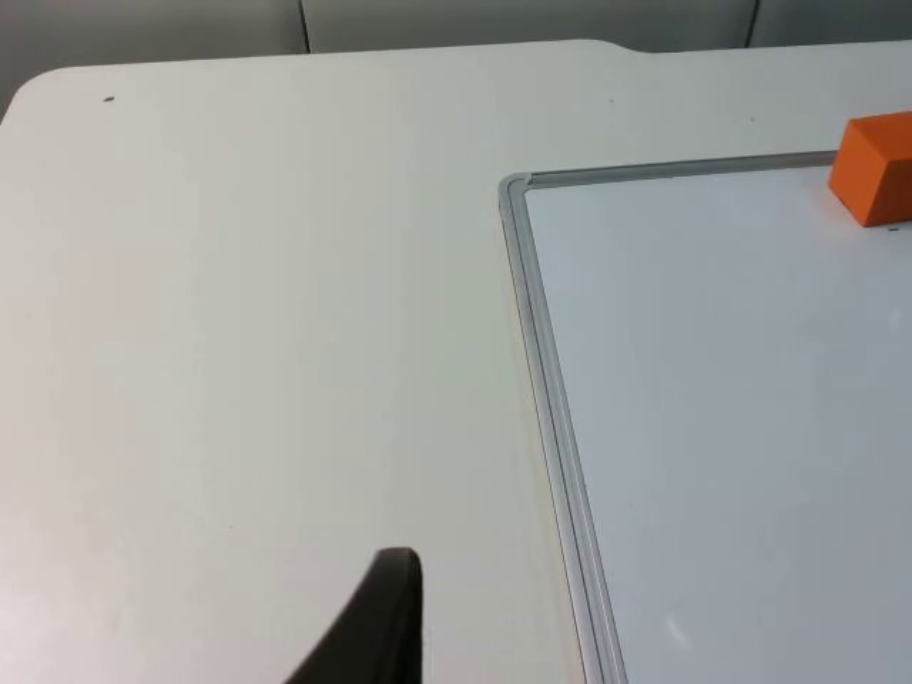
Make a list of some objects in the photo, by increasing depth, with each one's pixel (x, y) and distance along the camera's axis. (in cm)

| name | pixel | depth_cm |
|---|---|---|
| white whiteboard | [734, 351] | 49.7 |
| orange block | [871, 174] | 54.2 |

